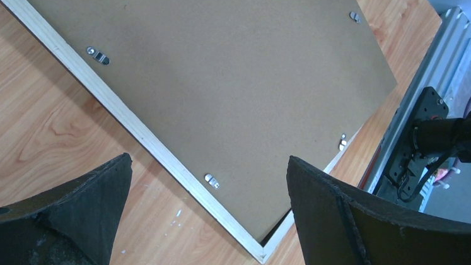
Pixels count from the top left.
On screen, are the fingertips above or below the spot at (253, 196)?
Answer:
The fingertips appear above the spot at (253, 196) in the image.
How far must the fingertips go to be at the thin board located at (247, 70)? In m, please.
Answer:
It measures 0.201 meters.
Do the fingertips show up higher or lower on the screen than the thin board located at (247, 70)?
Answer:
The fingertips are lower in the photo.
